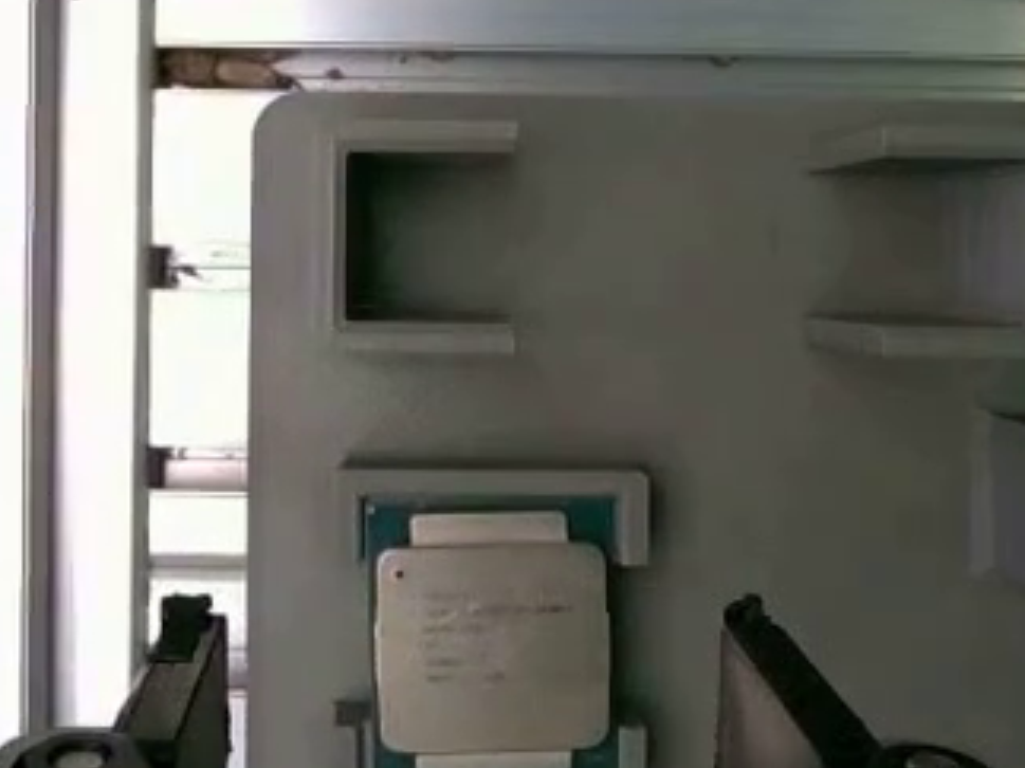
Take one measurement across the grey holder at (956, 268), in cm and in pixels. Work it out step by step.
Physical size ≈ 3.8 cm
Edge pixels: (942, 128), (942, 357)
Apparent size = 357 − 128 = 229 px
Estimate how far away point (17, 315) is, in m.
0.25
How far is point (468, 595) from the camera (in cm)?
22.9
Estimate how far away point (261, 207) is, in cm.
24.6
